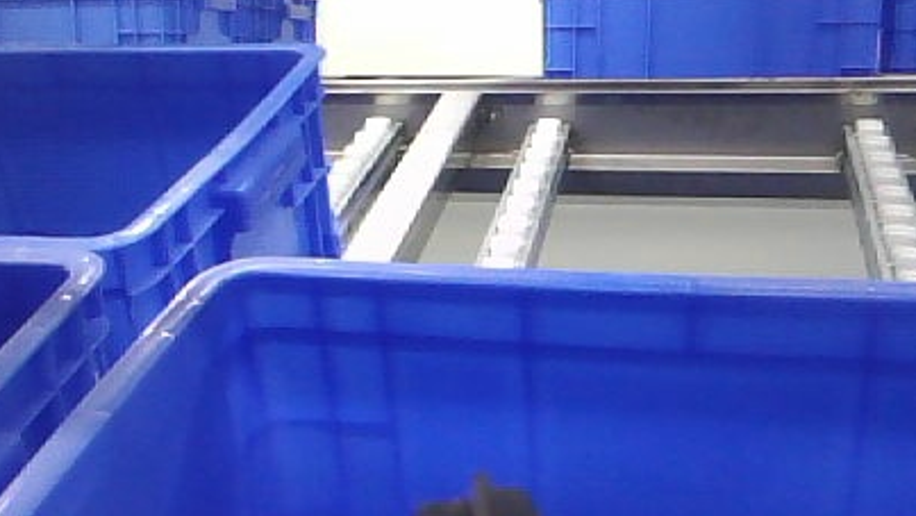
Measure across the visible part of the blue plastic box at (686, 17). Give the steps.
Actual span ~ 36.5 cm
Edge pixels: (547, 20), (881, 14)
Apparent span = sqrt((881 - 547)**2 + (20 - 14)**2) = 334 px
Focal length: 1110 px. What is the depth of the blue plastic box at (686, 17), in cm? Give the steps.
Depth = focal length * actual span / apparent span = 1110 * 36.5 / 334 = 121.3 cm
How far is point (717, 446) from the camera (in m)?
0.466
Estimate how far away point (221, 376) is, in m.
0.476
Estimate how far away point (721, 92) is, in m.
0.995
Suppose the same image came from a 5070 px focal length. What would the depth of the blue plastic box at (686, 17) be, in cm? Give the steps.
Depth = focal length * actual span / apparent span = 5070 * 36.5 / 334 = 554.1 cm
